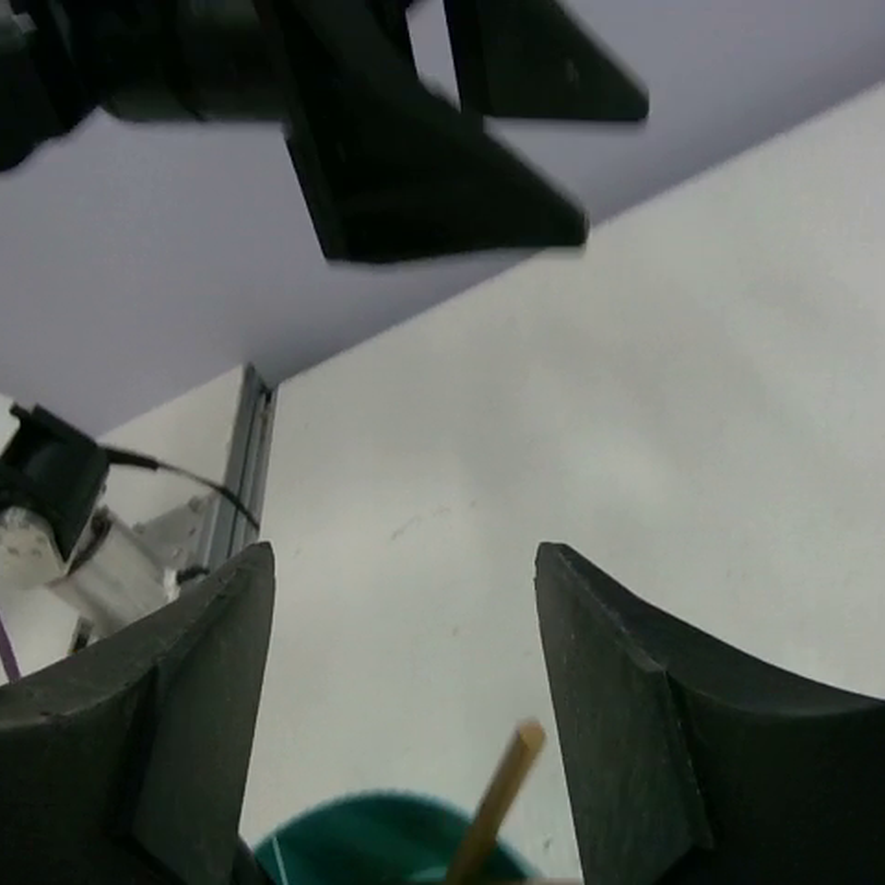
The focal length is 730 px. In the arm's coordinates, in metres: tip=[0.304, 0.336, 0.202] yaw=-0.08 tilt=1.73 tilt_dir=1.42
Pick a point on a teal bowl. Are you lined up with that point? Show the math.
Teal bowl: at (367, 837)
Going straight down, the gripper lands: below the image
Error right in the image ~ -0.081 m
Error up in the image ~ 0.014 m
Image right, in the arm's axes = (cos(yaw), sin(yaw)) = (cos(-0.08), sin(-0.08)) = (0.997, -0.080)
Image up, in the arm's axes = (-sin(yaw), cos(yaw)) = (0.080, 0.997)
Move = error right * image right + error up * image up = -0.081 * (0.997, -0.080) + 0.014 * (0.080, 0.997) = (-0.080, 0.020) m
New position = tip + move = (0.304, 0.336) + (-0.080, 0.020) = (0.224, 0.356) m
Distance to move = sqrt((-0.080)**2 + 0.020**2) = 0.082 m
Lined up (within 0.02 m)? 0.082 >= 0.02, so no
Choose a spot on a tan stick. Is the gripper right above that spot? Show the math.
Tan stick: at (478, 843)
Going straight down, the gripper lands: below the image
Error right in the image ~ -0.031 m
Error up in the image ~ -0.006 m (as if seen from straight overhead; perspective puts the point's pixel above the landing spot)
Image right, in the arm's axes = (cos(yaw), sin(yaw)) = (cos(-0.08), sin(-0.08)) = (0.997, -0.080)
Image up, in the arm's axes = (-sin(yaw), cos(yaw)) = (0.080, 0.997)
Move = error right * image right + error up * image up = -0.031 * (0.997, -0.080) + (-0.006) * (0.080, 0.997) = (-0.031, -0.004) m
New position = tip + move = (0.304, 0.336) + (-0.031, -0.004) = (0.273, 0.332) m
Distance to move = sqrt((-0.031)**2 + (-0.004)**2) = 0.031 m
Lined up (within 0.02 m)? 0.031 >= 0.02, so no
